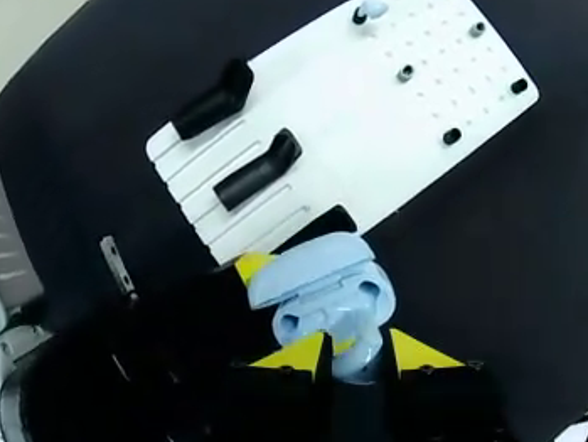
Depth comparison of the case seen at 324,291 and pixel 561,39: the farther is pixel 561,39.
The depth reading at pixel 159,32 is 26.9 centimeters.
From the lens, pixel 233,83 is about 23.2 centimeters away.
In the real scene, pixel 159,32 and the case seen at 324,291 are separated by 27.2 centimeters, point to point.
